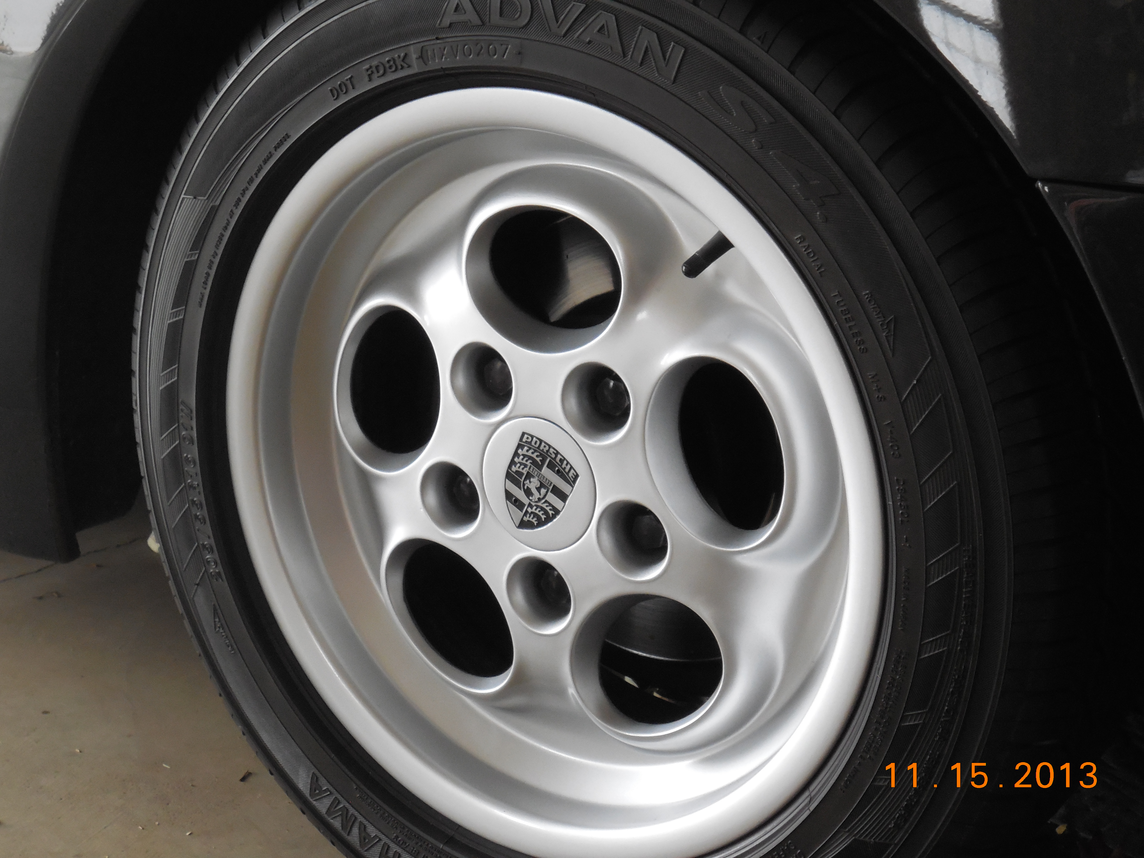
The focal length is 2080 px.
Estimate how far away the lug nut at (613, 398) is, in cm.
113.8
